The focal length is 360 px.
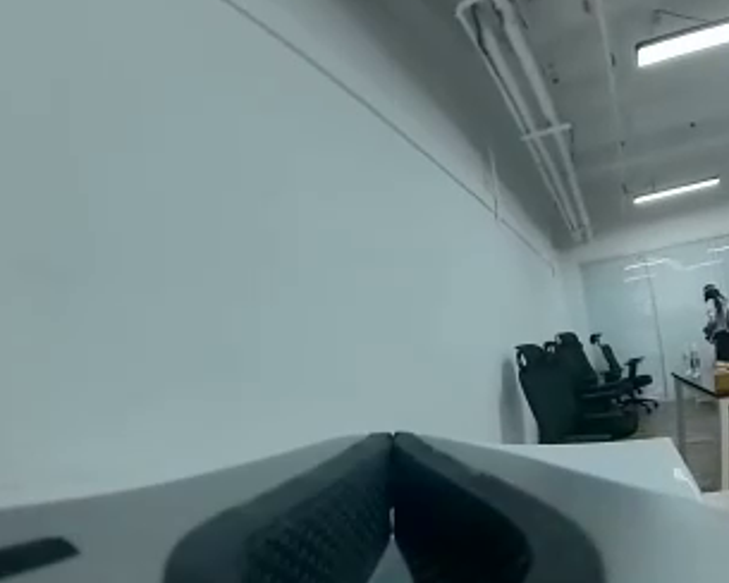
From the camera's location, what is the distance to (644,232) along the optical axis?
14.193ft

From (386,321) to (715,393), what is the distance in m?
1.777

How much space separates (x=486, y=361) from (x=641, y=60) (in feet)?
7.012

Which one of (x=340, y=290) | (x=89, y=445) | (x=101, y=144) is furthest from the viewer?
(x=340, y=290)

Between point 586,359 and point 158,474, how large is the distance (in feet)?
14.763

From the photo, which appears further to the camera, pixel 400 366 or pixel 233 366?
pixel 400 366

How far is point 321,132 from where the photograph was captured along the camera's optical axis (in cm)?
107.6

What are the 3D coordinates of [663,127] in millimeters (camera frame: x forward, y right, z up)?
(3314, 3655, 1972)

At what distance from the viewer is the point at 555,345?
10.819ft

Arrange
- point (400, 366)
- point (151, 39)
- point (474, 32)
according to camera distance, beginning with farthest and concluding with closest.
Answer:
point (474, 32)
point (400, 366)
point (151, 39)

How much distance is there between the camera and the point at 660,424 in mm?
3169

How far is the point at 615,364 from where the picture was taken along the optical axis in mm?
4190

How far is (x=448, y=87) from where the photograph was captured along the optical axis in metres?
2.191

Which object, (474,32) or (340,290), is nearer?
(340,290)

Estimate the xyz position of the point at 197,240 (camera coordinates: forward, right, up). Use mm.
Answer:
(717, -349, 103)

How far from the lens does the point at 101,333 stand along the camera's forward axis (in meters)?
0.547

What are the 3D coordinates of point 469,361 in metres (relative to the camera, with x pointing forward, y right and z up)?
(1.702, 0.508, -0.349)

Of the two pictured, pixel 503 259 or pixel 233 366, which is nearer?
pixel 233 366

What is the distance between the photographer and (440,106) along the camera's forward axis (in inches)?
79.11

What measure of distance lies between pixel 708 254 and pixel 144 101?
5998mm

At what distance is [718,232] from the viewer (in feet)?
11.787

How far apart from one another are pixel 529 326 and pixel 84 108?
3.013 m

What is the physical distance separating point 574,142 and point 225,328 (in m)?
4.726
